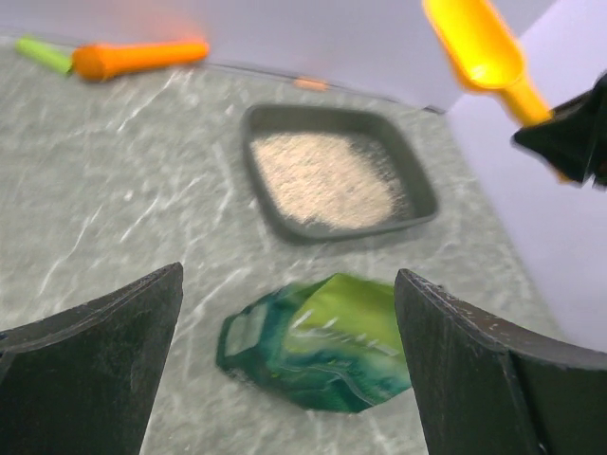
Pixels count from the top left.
If the gripper were to line up with the green bag located at (319, 345), would it shift left or right? right
how far forward must the claw go to be level with the green bag located at (319, 345)
(in inches) 2.0
